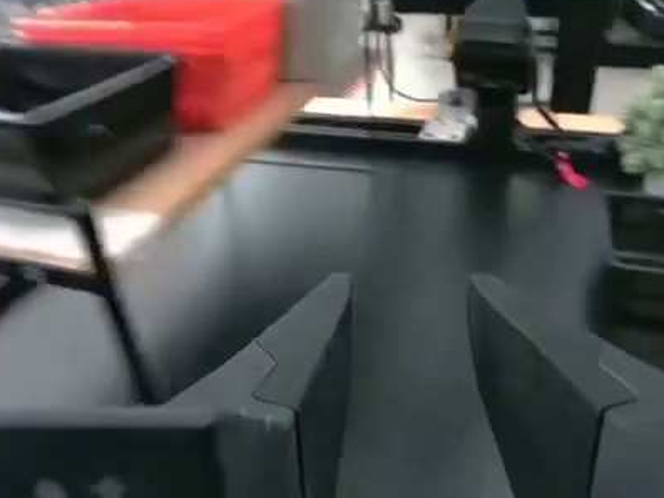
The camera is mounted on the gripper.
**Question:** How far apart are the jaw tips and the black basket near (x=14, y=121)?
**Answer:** That's about 21.7 cm.

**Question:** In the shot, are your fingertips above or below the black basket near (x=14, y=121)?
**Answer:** The fingertips appear below the black basket near (x=14, y=121) in the shot.

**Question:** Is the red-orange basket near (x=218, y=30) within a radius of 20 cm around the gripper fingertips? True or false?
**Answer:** false

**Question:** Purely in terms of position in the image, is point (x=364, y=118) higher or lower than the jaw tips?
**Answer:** In the image, point (x=364, y=118) appears higher than the jaw tips.

